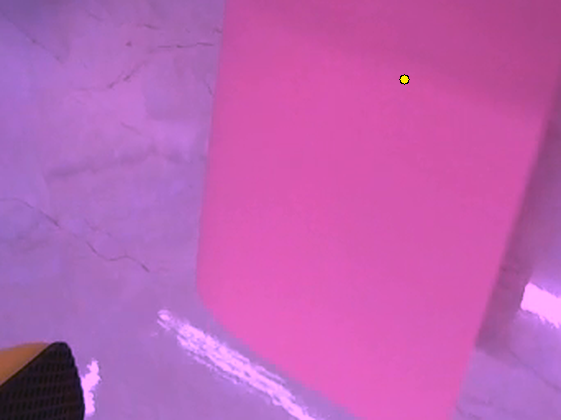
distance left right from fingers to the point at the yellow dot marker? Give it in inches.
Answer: Right: 0.5 in.
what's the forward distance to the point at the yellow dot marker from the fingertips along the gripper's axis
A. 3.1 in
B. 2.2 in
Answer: A.
